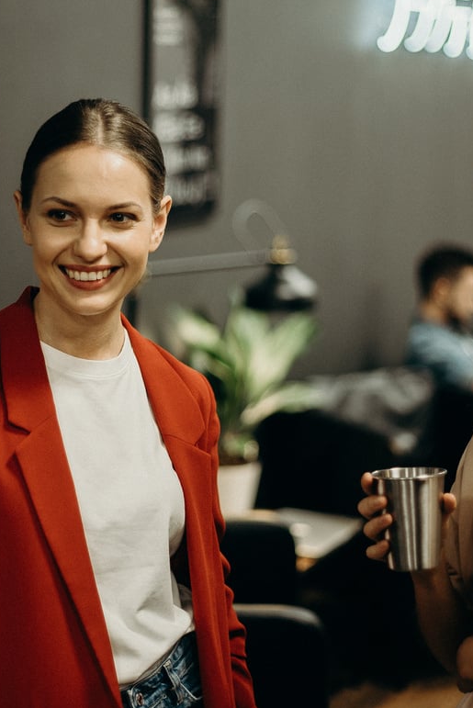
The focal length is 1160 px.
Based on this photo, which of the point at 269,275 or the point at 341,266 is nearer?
the point at 269,275

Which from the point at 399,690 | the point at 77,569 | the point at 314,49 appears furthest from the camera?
the point at 314,49

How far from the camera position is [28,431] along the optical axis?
153cm

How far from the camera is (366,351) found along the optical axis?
6.21 meters

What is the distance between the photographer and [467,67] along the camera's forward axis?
6694 millimetres

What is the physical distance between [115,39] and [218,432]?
2981 mm

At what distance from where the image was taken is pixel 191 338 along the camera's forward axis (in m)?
4.50

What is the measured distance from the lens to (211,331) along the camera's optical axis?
455 cm

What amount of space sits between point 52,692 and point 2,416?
14.4 inches

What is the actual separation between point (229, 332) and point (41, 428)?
312cm

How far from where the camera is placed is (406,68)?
620cm

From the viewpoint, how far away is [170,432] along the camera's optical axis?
166cm

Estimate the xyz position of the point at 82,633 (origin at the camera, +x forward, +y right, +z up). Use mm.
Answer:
(1532, -203, -366)

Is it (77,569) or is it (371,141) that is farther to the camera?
(371,141)

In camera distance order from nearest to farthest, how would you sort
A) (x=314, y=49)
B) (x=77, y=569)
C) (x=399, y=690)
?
1. (x=77, y=569)
2. (x=399, y=690)
3. (x=314, y=49)

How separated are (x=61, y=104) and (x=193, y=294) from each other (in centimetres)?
113

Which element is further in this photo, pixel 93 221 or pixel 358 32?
pixel 358 32

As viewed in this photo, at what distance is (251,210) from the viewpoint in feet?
17.3

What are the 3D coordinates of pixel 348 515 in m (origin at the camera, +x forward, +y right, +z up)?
(4.73, 0.45, -0.65)

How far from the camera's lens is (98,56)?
432 centimetres

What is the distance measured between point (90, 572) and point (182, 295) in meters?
3.39

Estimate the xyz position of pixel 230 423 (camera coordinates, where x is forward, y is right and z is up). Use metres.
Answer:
(4.44, -0.02, -0.27)

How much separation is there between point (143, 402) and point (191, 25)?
3.41 m
